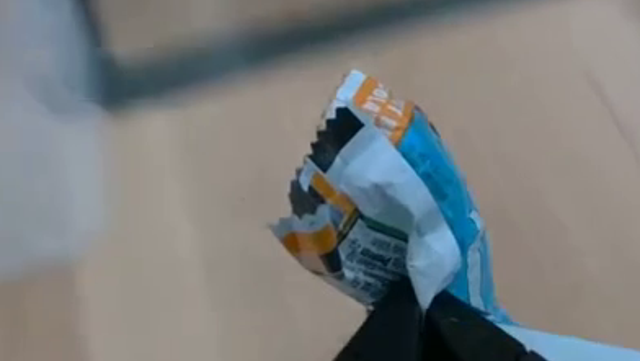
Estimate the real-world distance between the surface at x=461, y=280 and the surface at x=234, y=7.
roughly 199 mm
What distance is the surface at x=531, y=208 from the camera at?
I'd estimate 207 mm.
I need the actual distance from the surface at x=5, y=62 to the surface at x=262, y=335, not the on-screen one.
I'd say 170 mm.
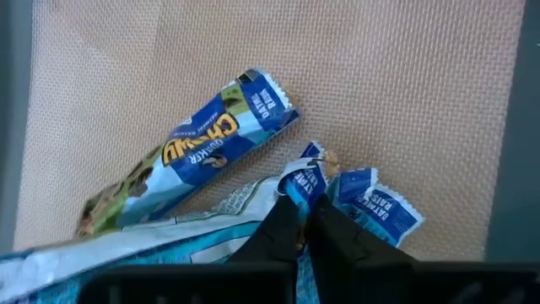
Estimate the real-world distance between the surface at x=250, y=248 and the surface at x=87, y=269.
roughly 63 mm
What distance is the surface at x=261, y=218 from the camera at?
I'd estimate 100 mm.
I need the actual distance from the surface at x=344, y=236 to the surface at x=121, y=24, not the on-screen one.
I'd say 159 mm.
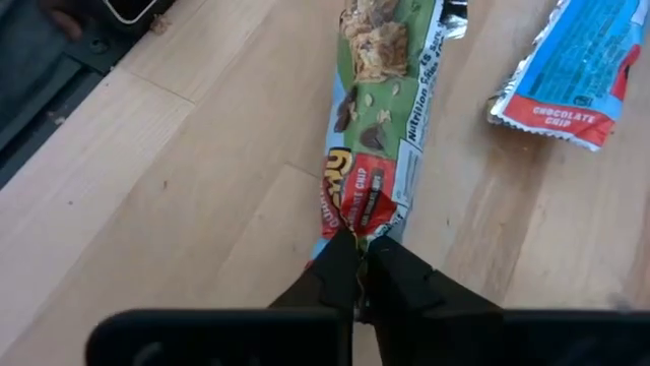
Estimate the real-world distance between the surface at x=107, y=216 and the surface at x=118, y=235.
roughly 8 mm
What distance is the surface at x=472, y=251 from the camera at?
I'd estimate 106 mm.
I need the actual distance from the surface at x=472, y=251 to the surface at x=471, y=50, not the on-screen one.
I'd say 78 mm.
